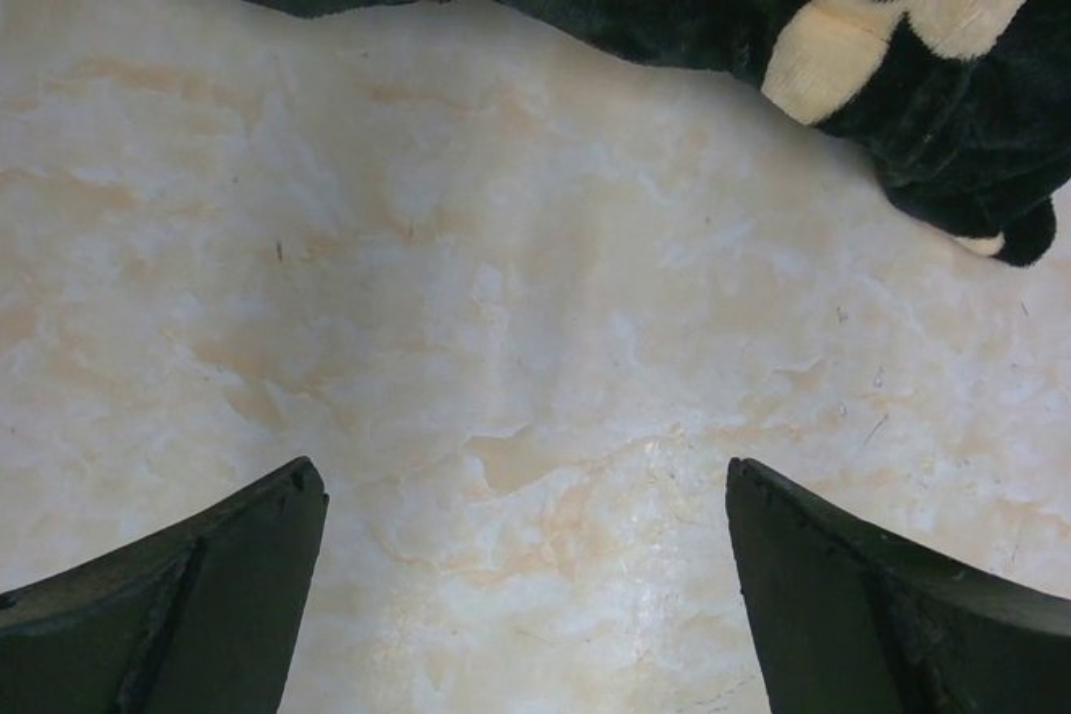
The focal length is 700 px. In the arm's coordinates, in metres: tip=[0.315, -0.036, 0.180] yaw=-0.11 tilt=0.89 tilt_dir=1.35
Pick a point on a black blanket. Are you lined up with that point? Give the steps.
Black blanket: at (981, 89)
Spot straight below the gripper: (471, 434)
Offset right in the picture ≈ 0.186 m
Offset up in the picture ≈ 0.134 m
Picture right, in the arm's axes = (cos(yaw), sin(yaw)) = (cos(-0.11), sin(-0.11)) = (0.994, -0.110)
Picture up, in the arm's axes = (-sin(yaw), cos(yaw)) = (0.110, 0.994)
Move = offset right × picture right + offset up × picture up = 0.186 × (0.994, -0.110) + 0.134 × (0.110, 0.994) = (0.200, 0.113) m
Target = tip + move = (0.315, -0.036) + (0.200, 0.113) = (0.515, 0.077) m
Length of the move = √(0.200² + 0.113²) = 0.230 m
Lined up (within 0.02 m)? 0.230 ≥ 0.02, so no
